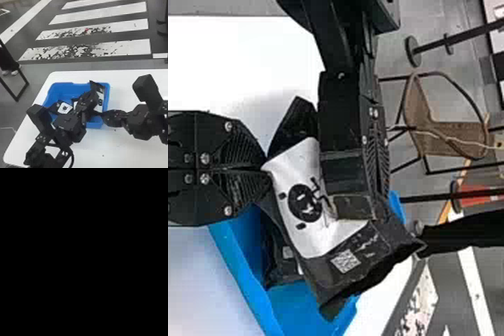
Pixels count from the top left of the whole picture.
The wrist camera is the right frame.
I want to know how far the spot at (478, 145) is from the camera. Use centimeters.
169.8 cm.
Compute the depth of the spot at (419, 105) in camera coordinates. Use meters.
1.833 m, roughly.
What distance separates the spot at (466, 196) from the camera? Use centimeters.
Roughly 156.9 cm from the viewpoint.
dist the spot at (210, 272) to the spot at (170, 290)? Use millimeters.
Straight line: 42 mm.
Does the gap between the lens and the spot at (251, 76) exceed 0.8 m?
No.
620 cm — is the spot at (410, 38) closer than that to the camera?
Yes.
